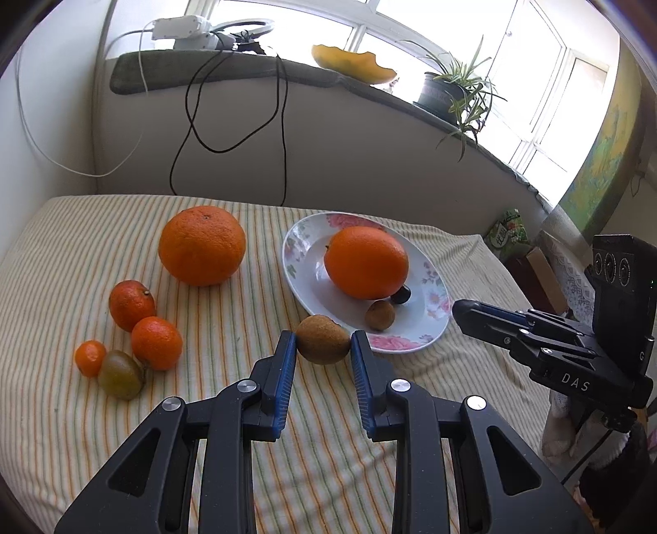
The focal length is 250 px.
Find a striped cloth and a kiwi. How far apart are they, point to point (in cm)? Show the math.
Striped cloth: pixel (322, 479), depth ≈ 11.9 cm
Kiwi: pixel (322, 341), depth ≈ 11.0 cm
Gap in the image plane ≈ 9.8 cm
Depth gap = 11.9 - 11.0 = 0.9 cm
Straight-line distance = √(gap in the image plane² + depth gap²) = √(9.8² + 0.9²) = 9.8 cm
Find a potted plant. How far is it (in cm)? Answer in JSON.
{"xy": [457, 95], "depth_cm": 37.4}
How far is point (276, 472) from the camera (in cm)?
11.5
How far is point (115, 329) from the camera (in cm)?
14.0
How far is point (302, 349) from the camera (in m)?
0.112
